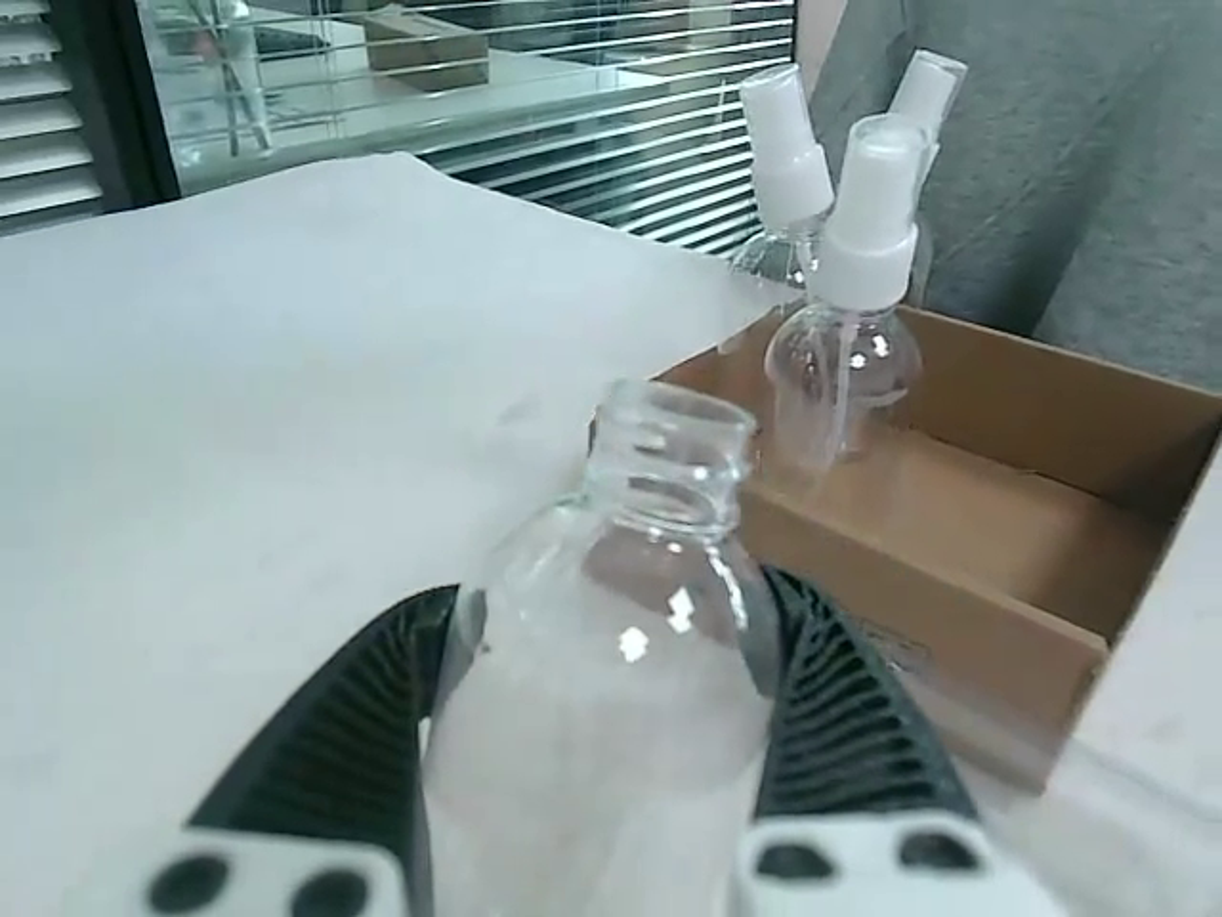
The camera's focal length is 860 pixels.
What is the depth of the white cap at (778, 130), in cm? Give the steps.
Actual span ≈ 4.4 cm
Endpoints: (764, 71), (801, 221)
Apparent span = √((801 - 764)² + (221 - 71)²) = 154 px
Distance from the camera = focal length · actual span / apparent span = 860 · 4.4 / 154 = 24.6 cm
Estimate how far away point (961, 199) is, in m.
0.468
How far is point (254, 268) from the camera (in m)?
0.500
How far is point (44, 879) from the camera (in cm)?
19.1
